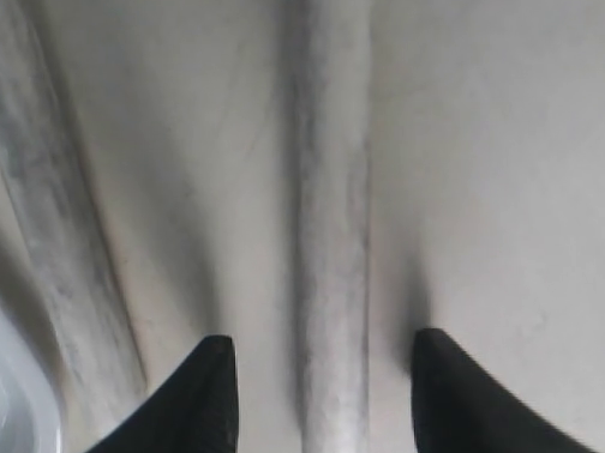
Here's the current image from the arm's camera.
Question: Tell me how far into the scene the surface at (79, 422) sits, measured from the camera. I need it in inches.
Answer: 5.5 inches

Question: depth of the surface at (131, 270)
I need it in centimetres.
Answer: 13.1 centimetres

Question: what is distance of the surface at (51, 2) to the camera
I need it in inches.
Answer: 4.6 inches

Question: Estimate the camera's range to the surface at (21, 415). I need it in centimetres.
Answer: 14.2 centimetres

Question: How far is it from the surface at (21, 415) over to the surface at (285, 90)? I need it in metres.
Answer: 0.098 metres

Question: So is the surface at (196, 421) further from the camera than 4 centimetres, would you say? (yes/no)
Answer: Yes

